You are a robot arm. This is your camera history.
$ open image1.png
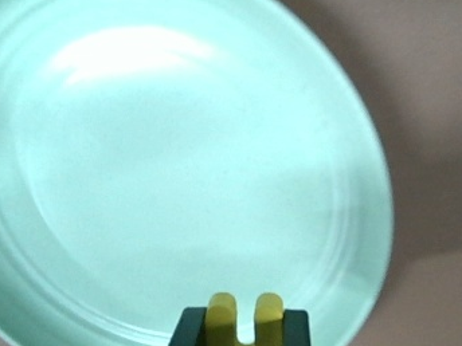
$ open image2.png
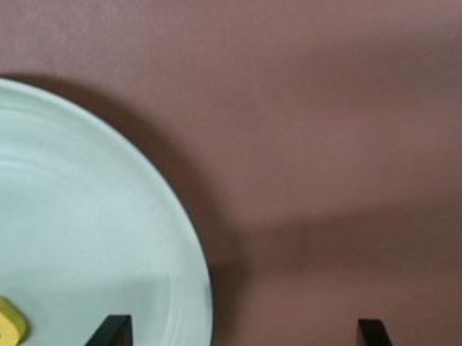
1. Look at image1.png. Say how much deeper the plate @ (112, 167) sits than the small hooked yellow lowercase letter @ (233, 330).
7.5 centimeters.
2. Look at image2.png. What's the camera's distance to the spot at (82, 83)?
23.5 centimeters.
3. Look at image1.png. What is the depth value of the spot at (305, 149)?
20.0 centimeters.
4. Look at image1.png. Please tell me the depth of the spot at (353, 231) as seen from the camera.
19.8 centimeters.
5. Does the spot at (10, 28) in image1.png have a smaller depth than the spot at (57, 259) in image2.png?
Yes.
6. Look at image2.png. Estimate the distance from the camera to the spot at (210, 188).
24.2 centimeters.
